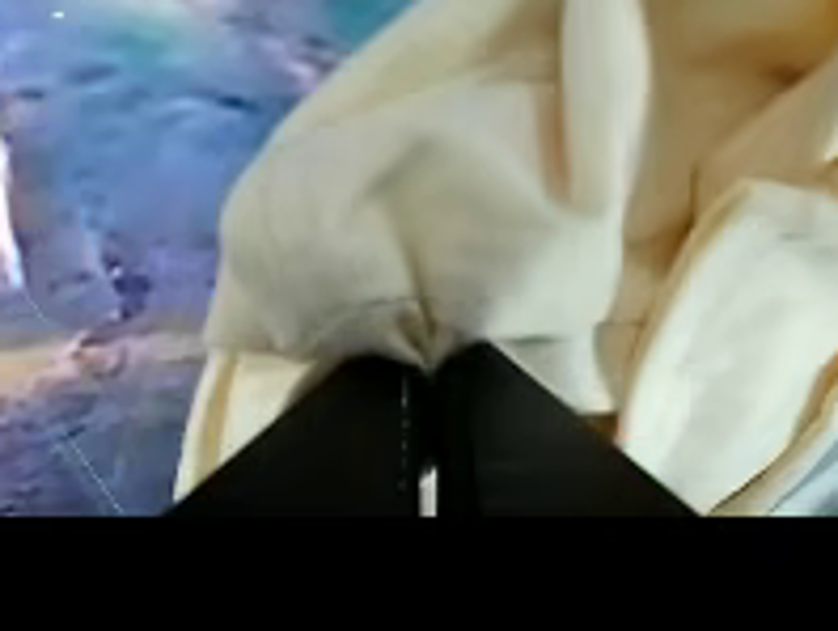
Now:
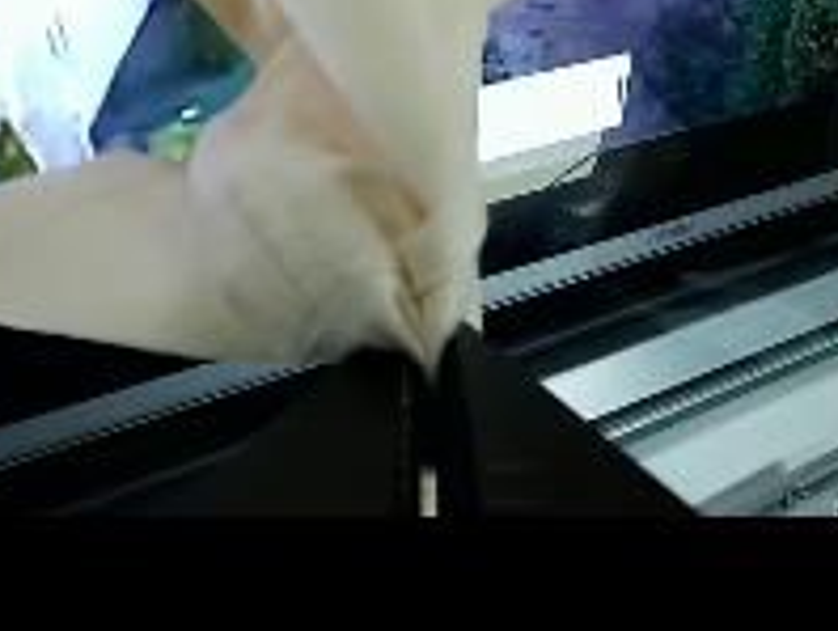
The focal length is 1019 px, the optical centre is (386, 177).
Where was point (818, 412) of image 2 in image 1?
out of view
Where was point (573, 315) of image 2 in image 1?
out of view
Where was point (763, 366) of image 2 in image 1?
out of view
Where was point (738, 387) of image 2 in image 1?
out of view
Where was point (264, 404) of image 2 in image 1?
out of view
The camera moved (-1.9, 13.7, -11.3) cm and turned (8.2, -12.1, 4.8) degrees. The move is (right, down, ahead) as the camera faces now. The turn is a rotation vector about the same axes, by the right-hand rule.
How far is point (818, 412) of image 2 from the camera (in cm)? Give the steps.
Same point in image 1: out of view, so can't triangulate
Depth by eye ~ 41.3 cm
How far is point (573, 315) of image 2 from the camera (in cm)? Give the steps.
Same point in image 1: out of view, so can't triangulate
Depth by eye ~ 34.8 cm
